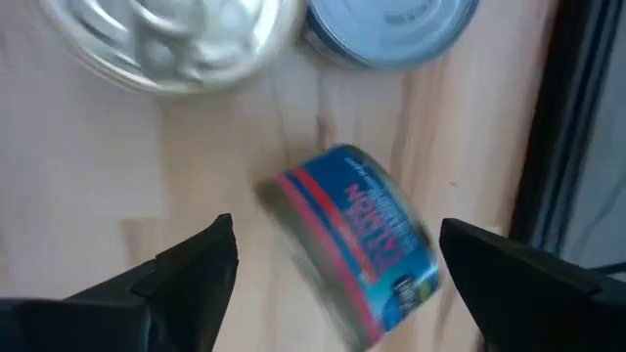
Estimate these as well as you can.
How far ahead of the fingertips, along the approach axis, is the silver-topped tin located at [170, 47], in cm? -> The gripper's remaining advance to be level with the silver-topped tin located at [170, 47] is 1.7 cm.
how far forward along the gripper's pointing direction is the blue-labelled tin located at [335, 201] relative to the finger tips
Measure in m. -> For the fingertips to be even with the blue-labelled tin located at [335, 201], the arm must advance 0.008 m.
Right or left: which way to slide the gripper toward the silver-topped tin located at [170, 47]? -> Relative to the gripper, the silver-topped tin located at [170, 47] is on the left.
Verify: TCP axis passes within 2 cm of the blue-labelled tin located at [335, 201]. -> yes
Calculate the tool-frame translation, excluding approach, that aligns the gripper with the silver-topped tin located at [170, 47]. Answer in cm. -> To line the gripper up with the silver-topped tin located at [170, 47] in its own frame, it should move 5.9 cm left and 5.9 cm up.
